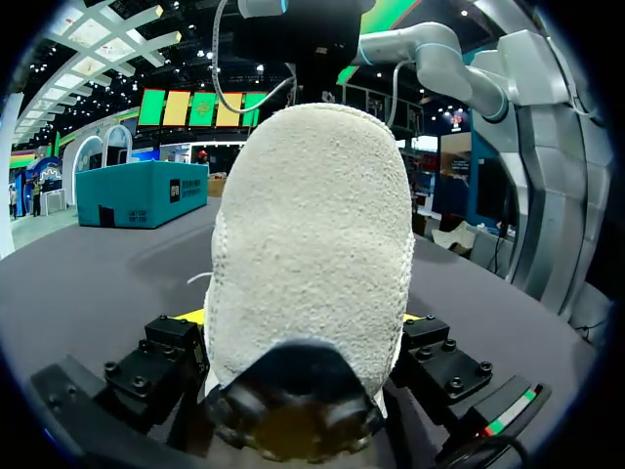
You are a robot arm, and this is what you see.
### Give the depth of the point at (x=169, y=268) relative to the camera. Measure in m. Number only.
0.205

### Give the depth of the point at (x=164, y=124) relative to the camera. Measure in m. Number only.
3.886

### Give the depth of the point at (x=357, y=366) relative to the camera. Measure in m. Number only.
0.049

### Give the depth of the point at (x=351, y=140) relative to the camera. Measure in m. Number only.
0.060

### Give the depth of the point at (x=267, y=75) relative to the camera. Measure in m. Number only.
4.285

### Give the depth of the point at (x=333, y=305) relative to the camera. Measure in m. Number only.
0.053

